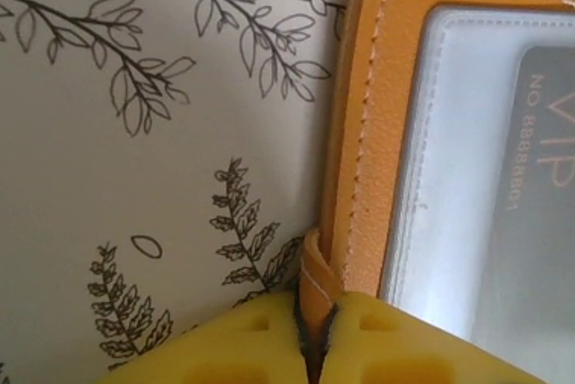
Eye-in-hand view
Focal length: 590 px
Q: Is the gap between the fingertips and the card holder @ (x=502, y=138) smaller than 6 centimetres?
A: Yes
